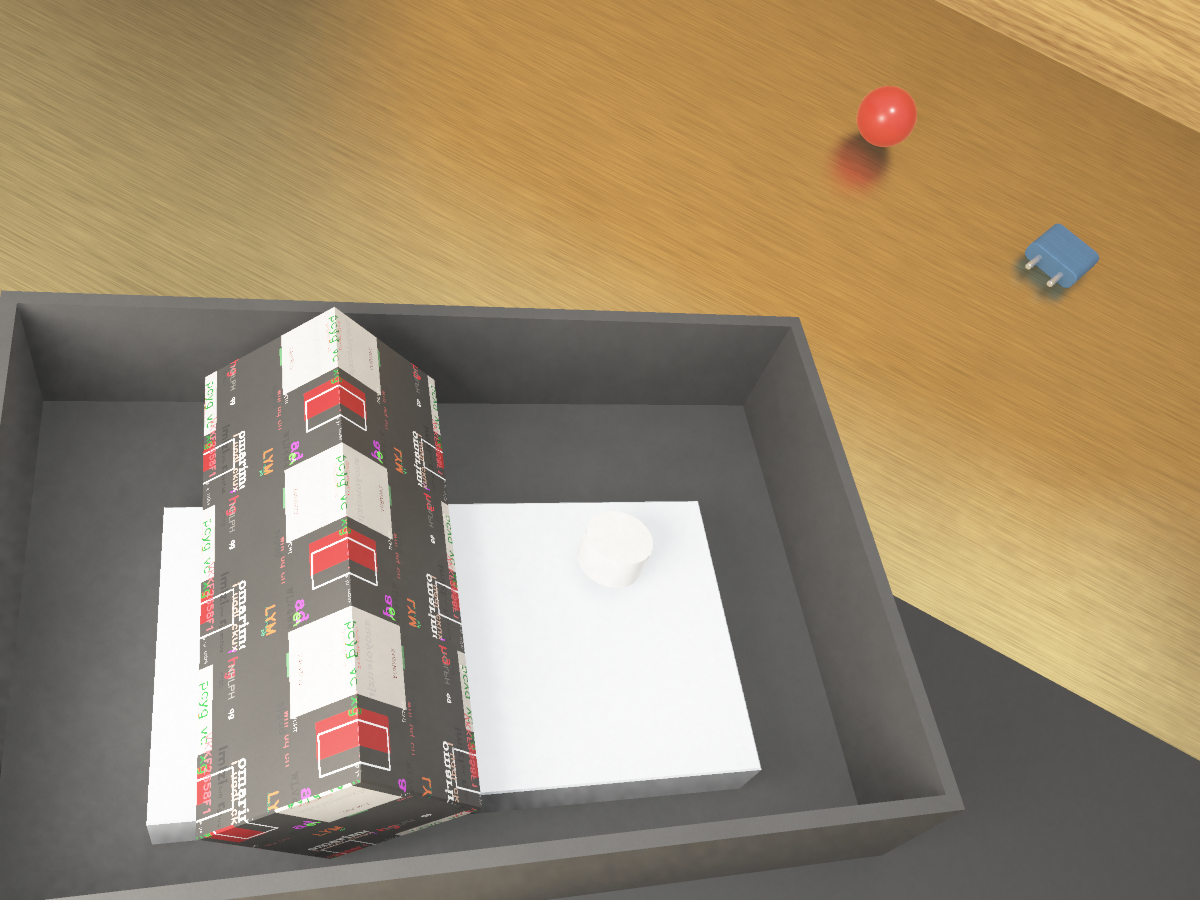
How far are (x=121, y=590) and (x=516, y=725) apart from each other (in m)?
0.186

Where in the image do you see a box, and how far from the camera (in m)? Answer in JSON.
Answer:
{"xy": [328, 602], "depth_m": 0.406}

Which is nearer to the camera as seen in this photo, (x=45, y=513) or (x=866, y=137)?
(x=45, y=513)

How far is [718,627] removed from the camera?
1.703 ft

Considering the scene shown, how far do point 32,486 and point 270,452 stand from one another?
0.131 meters

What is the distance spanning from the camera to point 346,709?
38.2cm

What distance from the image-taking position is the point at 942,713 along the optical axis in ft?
1.844

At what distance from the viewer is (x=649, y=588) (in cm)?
52.1

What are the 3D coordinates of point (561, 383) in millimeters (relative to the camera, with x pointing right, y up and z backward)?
(-21, 36, -589)

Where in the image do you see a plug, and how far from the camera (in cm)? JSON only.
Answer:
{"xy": [1061, 256], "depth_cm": 77.5}

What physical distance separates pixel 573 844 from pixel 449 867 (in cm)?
4.6

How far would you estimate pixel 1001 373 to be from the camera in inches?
28.14

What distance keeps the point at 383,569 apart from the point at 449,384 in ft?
0.546

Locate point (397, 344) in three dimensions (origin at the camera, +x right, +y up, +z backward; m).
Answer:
(-0.099, 0.051, -0.538)

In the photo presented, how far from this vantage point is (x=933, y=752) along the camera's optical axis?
463mm

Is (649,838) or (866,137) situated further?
(866,137)

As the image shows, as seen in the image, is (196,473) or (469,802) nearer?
(469,802)

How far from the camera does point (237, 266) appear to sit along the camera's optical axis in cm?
60.7

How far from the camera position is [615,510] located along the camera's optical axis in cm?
54.1
